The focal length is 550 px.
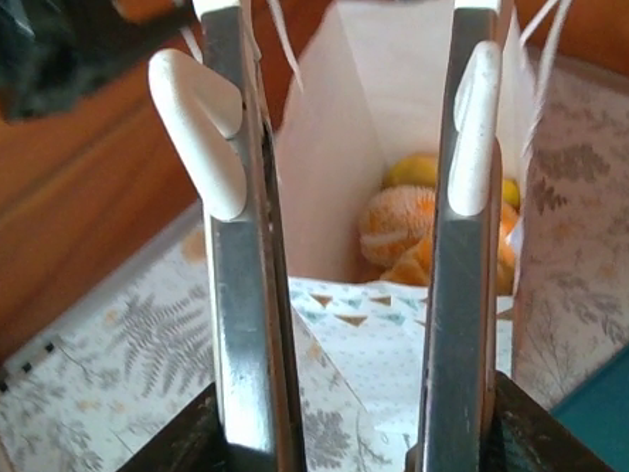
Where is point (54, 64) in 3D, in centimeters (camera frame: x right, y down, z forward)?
(-9.4, -6.2, 20.2)

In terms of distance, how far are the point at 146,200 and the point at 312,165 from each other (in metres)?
0.388

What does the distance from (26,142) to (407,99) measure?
36.9 cm

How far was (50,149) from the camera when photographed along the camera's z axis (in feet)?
1.832

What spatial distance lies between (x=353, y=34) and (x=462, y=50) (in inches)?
12.05

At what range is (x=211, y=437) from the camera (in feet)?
0.243

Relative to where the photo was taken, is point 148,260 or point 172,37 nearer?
point 172,37

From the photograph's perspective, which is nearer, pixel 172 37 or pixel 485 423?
pixel 485 423

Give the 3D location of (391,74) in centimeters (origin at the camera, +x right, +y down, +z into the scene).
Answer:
(5.6, -11.7, 39.3)

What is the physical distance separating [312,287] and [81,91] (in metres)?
0.129

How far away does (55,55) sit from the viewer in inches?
7.77

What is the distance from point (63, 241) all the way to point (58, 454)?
222 millimetres

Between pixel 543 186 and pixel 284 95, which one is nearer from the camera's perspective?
pixel 543 186

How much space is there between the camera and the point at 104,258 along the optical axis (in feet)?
2.221

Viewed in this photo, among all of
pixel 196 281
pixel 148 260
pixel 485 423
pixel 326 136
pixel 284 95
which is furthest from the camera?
pixel 284 95

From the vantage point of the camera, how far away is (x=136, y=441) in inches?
20.61

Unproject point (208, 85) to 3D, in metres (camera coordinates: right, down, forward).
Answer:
(-0.015, -0.022, 0.079)

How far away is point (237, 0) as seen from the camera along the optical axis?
9.2 cm

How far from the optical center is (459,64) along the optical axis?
8.4 cm

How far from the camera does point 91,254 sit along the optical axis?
66.2 cm

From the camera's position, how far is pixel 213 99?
3.14 inches

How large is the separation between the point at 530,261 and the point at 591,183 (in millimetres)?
109

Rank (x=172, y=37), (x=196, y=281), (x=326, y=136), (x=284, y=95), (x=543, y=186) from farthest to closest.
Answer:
(x=284, y=95) → (x=196, y=281) → (x=543, y=186) → (x=326, y=136) → (x=172, y=37)
